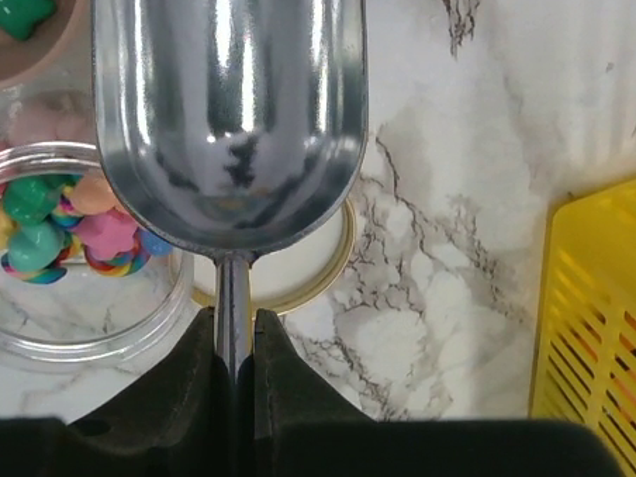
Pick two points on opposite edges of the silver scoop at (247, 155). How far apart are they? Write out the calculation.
Physical size ≈ 5.4 cm
Edge pixels: (100, 158), (363, 154)
Apparent size = √((363 − 100)² + (158 − 154)²) = 263 px
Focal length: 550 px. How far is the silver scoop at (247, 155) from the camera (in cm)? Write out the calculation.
Depth = focal length × physical size ÷ apparent size = 550 × 5.4 ÷ 263 = 11.3 cm
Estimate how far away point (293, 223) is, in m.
0.115
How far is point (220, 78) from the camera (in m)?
0.107
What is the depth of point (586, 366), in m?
0.298
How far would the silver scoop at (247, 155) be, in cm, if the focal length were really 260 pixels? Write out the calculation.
Depth = focal length × physical size ÷ apparent size = 260 × 5.4 ÷ 263 = 5.3 cm
